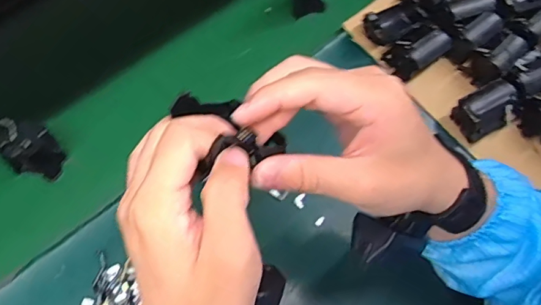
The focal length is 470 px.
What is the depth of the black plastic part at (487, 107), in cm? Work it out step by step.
Edges: (456, 124), (516, 90)
Real size ≈ 8.0 cm
Apparent size = √((516 − 456)² + (124 − 90)²) = 69 px
Depth = focal length × real size ÷ apparent size = 470 × 8.0 ÷ 69 = 54.5 cm
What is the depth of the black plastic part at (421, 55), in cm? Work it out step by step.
Edges: (394, 73), (447, 35)
Real size ≈ 8.0 cm
Apparent size = √((447 − 394)² + (73 − 35)²) = 65 px
Depth = focal length × real size ÷ apparent size = 470 × 8.0 ÷ 65 = 57.8 cm
